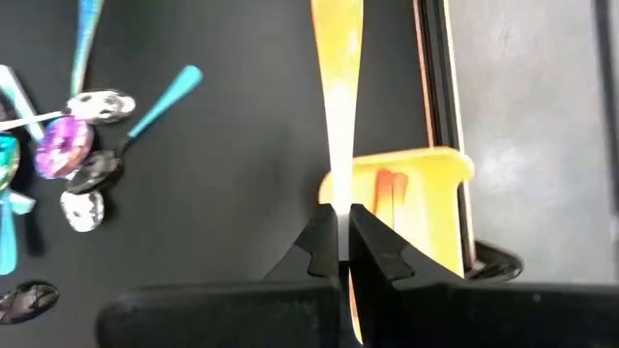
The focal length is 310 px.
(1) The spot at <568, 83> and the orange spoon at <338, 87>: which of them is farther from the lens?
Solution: the spot at <568, 83>
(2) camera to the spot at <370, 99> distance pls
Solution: 35.0 cm
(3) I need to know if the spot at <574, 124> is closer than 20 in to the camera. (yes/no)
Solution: no
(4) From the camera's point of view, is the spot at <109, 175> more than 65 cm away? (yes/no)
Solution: no
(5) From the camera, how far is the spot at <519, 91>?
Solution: 107.8 cm
